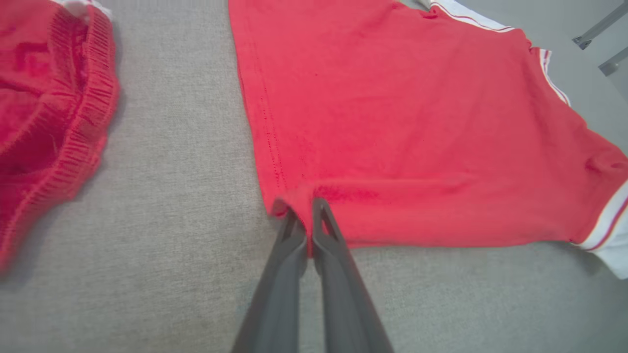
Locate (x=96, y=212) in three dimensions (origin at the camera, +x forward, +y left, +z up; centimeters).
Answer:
(13.5, 12.4, -2.4)

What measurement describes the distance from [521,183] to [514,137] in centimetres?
5.6

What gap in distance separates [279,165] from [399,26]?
229 millimetres

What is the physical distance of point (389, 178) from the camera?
0.19m

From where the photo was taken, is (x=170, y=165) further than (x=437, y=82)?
No

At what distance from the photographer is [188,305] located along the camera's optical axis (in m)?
0.13

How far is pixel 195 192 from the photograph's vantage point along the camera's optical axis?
152 millimetres

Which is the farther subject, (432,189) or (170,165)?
(432,189)

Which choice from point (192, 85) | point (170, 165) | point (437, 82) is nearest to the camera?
point (170, 165)

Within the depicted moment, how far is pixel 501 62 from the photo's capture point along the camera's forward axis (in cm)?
28.9

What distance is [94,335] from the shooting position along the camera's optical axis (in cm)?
11.6

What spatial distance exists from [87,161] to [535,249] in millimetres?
349

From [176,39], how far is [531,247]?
0.36 m

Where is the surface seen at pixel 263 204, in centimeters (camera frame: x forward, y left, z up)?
(16.0, 3.2, -2.2)

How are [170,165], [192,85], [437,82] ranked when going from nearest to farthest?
[170,165] < [192,85] < [437,82]

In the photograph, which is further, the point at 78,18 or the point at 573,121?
the point at 573,121

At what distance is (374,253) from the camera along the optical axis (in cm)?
16.9

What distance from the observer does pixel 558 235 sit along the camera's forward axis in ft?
0.68

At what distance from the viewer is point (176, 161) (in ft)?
0.52

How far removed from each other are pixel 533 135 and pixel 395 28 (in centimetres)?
19.1

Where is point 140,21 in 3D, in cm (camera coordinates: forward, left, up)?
(20.4, 15.0, 13.0)

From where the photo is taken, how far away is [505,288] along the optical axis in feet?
0.63

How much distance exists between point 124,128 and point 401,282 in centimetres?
21.6
